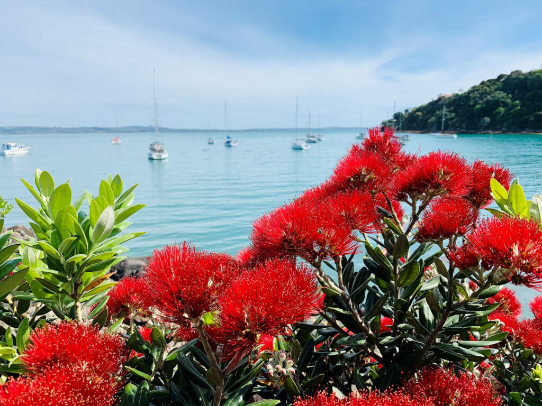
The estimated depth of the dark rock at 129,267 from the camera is 3.95 m.
